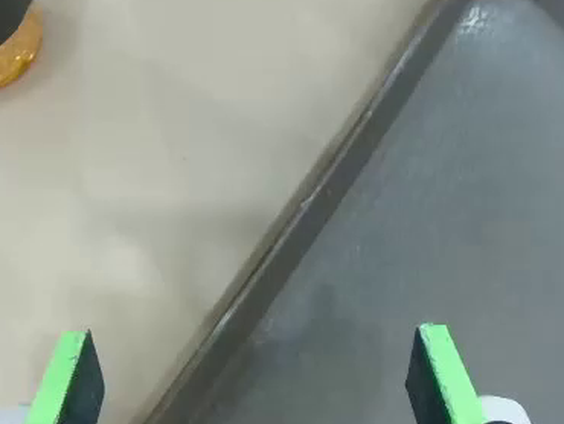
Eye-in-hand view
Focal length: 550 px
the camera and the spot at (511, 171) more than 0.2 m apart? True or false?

true

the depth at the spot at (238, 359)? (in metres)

0.242 m

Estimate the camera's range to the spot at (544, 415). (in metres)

0.275 m

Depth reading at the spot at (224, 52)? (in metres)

0.255 m

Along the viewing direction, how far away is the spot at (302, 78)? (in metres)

0.261 m

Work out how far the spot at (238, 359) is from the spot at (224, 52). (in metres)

0.143 m

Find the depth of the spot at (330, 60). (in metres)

0.265 m

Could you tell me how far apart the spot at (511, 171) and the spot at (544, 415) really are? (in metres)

0.140 m

